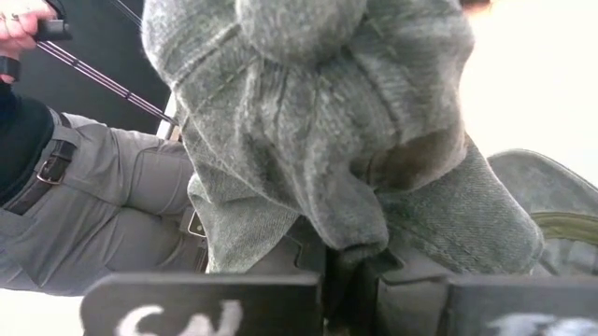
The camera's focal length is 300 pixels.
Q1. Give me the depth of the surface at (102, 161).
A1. 0.662 m

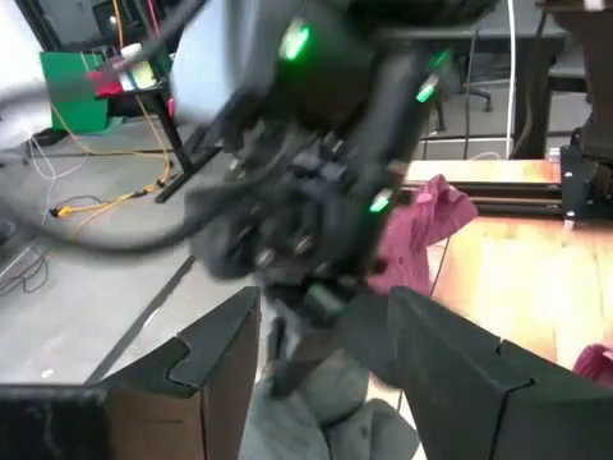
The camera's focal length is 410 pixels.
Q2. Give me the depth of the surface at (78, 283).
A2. 2.433 m

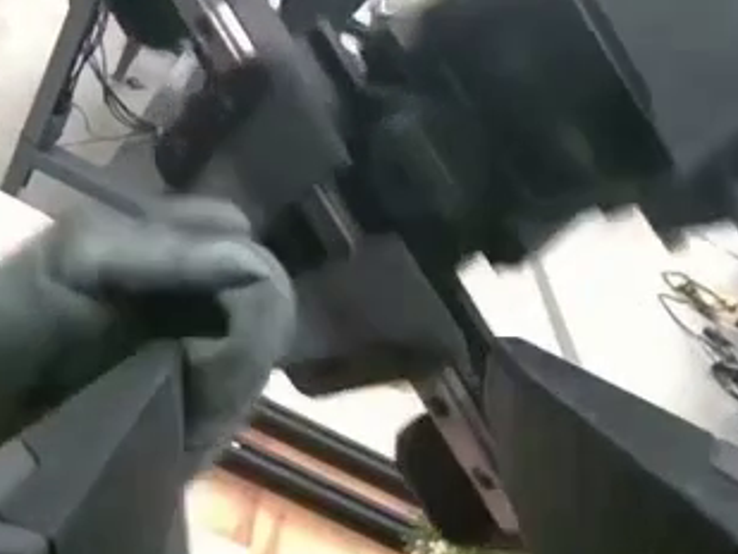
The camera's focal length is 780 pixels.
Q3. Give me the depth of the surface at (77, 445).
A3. 0.069 m

